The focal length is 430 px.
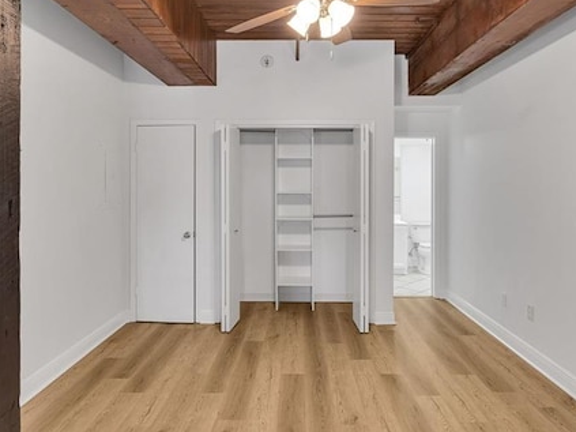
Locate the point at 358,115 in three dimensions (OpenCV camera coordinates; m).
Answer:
(0.71, -1.02, 4.22)

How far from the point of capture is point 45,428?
2.59 m

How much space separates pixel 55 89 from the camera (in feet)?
10.3

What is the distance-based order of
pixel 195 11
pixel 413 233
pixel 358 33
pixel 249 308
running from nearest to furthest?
pixel 195 11
pixel 358 33
pixel 249 308
pixel 413 233

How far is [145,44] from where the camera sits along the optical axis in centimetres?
294

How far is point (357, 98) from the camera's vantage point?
4.21 meters

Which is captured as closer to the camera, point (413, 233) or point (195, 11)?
point (195, 11)

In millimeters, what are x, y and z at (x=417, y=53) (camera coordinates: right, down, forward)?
(1332, -1670, 4261)

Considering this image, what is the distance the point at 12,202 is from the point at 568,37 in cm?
334

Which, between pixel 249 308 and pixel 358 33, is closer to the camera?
pixel 358 33

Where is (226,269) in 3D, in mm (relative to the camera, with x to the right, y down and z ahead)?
(-566, 485, 4035)

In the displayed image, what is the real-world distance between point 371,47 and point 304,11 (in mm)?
2284

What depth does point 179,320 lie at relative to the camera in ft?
14.5

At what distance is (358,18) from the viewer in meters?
3.57

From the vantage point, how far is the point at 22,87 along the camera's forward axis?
8.89 feet

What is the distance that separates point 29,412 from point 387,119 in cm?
367

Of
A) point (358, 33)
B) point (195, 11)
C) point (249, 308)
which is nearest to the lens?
point (195, 11)

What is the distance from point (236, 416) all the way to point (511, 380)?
195 centimetres

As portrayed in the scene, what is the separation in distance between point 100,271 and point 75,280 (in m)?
0.41

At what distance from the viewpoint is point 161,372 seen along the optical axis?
329cm

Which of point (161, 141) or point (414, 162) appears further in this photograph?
point (414, 162)

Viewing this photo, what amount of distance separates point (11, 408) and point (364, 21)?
140 inches

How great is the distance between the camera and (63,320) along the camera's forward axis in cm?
331
